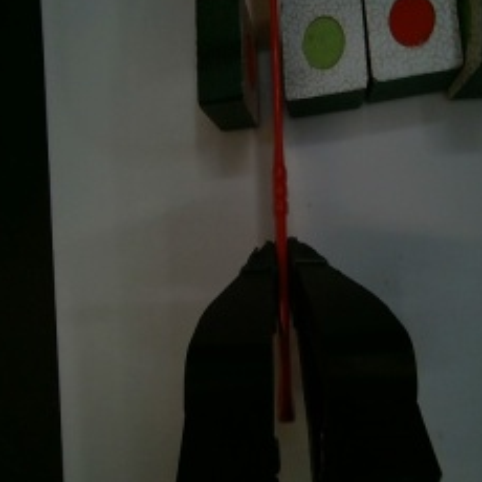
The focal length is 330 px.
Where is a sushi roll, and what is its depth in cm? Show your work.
Location: (346, 42)
Opposite edges: (284, 55), (366, 48)
Size in the image = sqrt((366 - 284)^2 + (55 - 48)^2) = 82 px
Physical size ≈ 3.4 cm
Depth = focal length * physical size / size in the image = 330 * 3.4 / 82 = 13.7 cm
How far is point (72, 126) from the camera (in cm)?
19.0
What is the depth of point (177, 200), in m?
0.176
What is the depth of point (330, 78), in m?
0.139
